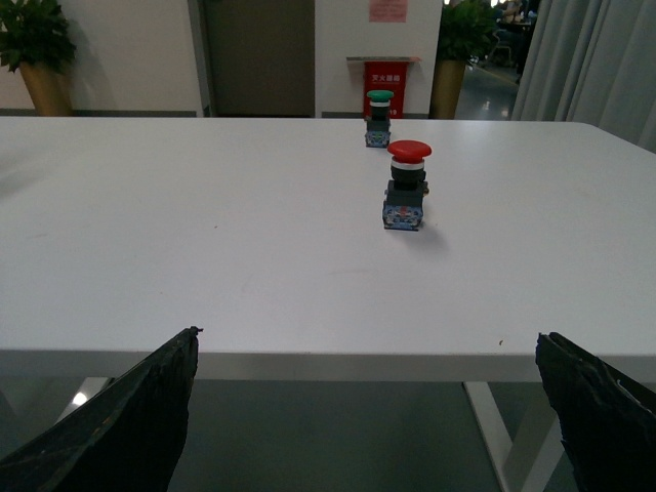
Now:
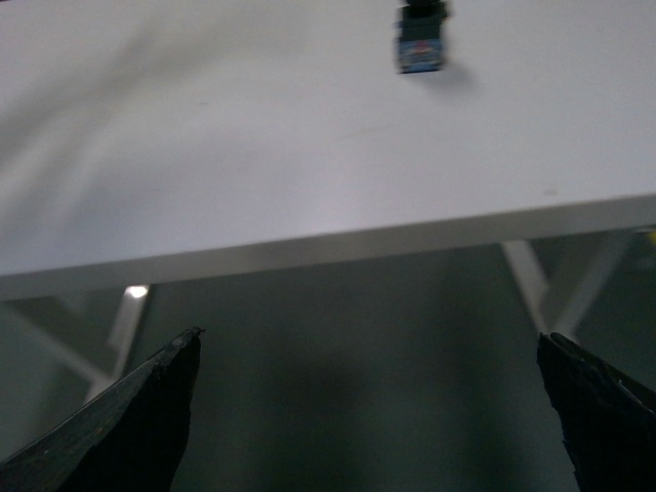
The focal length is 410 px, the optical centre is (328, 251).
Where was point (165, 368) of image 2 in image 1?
on the gripper
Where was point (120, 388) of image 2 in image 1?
on the gripper
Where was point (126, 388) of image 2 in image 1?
on the gripper
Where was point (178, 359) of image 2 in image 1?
on the gripper
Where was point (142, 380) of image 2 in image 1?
on the gripper
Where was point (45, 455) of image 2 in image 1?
on the gripper
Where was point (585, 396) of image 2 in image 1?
on the gripper
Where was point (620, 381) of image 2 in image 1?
on the gripper
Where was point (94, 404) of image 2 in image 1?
on the gripper
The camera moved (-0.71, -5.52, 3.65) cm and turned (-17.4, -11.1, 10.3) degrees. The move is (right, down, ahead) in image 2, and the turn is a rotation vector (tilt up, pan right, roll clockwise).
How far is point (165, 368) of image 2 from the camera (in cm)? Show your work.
Same point in image 1: it moves with the camera, so can't triangulate
Estimated depth ≈ 8.1 cm
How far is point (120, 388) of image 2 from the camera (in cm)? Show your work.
Same point in image 1: it moves with the camera, so can't triangulate
Estimated depth ≈ 7.6 cm
